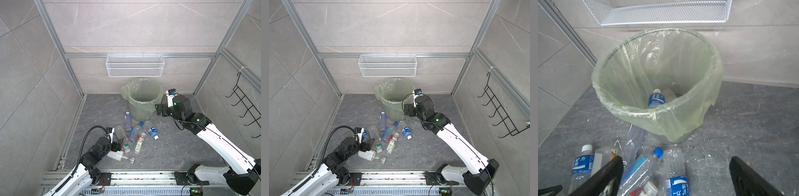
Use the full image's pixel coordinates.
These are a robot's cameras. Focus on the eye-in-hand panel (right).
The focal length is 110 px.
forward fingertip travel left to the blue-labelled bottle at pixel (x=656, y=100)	8in
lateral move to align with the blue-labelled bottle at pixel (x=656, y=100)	2in to the left
